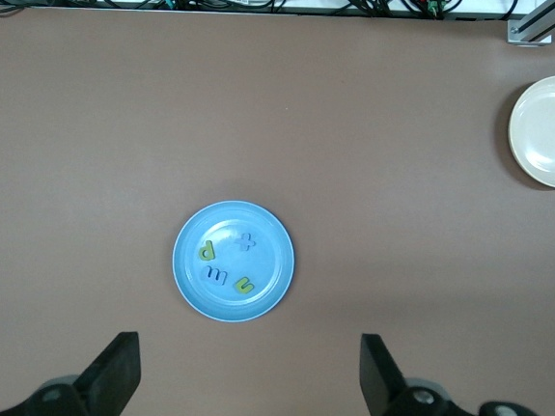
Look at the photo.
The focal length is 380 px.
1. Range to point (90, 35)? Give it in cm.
64.3 centimeters
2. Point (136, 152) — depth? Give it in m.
0.637 meters
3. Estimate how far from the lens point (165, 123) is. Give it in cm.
64.3 centimeters
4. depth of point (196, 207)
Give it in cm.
63.8 centimeters
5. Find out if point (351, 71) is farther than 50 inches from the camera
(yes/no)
no
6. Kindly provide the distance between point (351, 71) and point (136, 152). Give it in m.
0.402 meters
